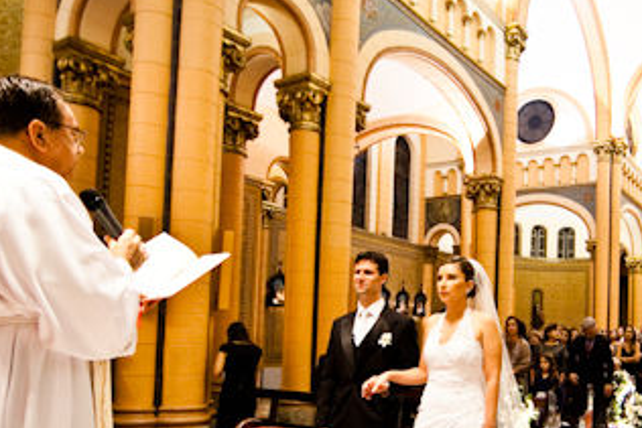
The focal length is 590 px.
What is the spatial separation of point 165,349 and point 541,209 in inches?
771

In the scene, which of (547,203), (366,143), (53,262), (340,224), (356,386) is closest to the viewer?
(53,262)

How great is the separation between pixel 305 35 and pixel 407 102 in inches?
267

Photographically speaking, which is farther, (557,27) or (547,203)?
(547,203)

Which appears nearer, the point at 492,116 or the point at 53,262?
the point at 53,262

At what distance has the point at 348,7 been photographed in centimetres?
838

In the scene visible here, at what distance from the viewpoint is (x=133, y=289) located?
6.05 ft

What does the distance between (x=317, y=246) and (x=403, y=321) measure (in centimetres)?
418

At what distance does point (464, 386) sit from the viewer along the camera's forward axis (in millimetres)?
3146

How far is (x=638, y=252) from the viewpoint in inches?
855

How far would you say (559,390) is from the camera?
26.7 feet

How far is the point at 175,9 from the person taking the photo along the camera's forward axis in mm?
6695

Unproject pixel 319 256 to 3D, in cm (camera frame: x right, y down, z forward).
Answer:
(6, 57, 790)

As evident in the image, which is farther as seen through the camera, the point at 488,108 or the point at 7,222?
the point at 488,108

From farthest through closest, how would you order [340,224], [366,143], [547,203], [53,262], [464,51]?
[547,203] → [366,143] → [464,51] → [340,224] → [53,262]

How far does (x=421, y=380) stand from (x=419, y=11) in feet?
26.5

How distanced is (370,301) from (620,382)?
8.04 m

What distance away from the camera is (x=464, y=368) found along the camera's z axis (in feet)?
10.3

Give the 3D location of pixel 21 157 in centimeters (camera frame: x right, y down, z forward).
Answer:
(-75, -13, 193)

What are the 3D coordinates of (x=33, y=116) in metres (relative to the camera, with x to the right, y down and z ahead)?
(-0.74, -0.25, 2.03)

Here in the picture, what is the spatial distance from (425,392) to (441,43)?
829cm

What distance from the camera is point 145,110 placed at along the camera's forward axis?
6458 mm

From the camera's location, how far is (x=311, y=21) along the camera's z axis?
809cm
